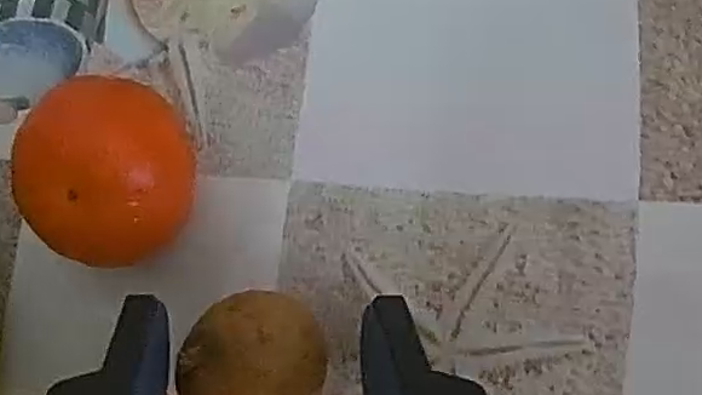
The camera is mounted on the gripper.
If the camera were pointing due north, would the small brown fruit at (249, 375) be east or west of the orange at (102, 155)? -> east
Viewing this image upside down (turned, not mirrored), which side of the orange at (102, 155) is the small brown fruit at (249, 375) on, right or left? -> left
